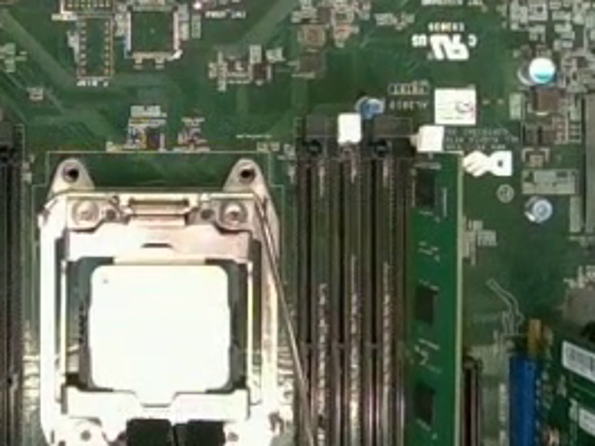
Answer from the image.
* **sensor-to-cpu cover at 154,221 distance (millimetres):** 280
* **sensor-to-pixel 312,167 distance (millimetres):** 288
* **sensor-to-pixel 273,287 distance (millimetres):** 291
* **sensor-to-pixel 100,424 distance (millimetres):** 284
